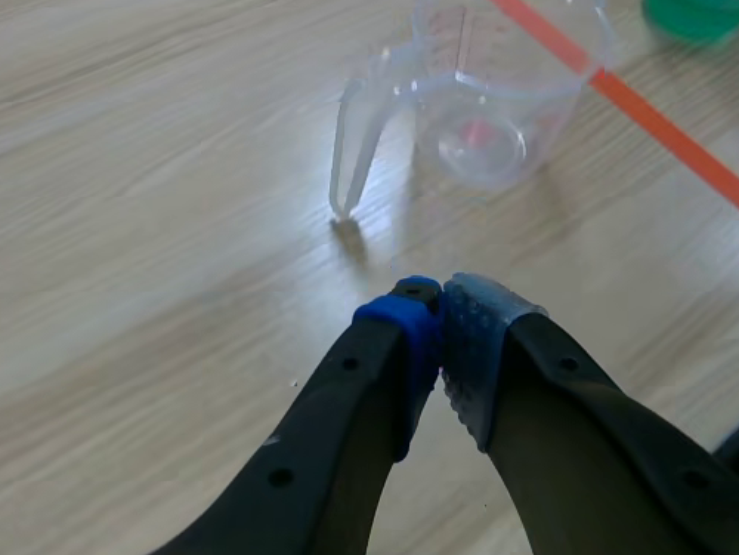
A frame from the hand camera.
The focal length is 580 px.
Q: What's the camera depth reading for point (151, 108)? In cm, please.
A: That's 34.9cm.
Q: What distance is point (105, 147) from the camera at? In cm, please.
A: Its depth is about 33.3cm.
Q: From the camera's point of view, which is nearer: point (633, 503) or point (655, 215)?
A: The closer one is point (633, 503).
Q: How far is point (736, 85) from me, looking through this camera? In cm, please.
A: Roughly 37.2cm from the viewpoint.
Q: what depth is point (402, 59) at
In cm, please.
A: Depth: 25.9cm.
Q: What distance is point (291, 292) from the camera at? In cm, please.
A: About 29.0cm.
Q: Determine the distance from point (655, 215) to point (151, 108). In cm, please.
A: Looks like 29.8cm.
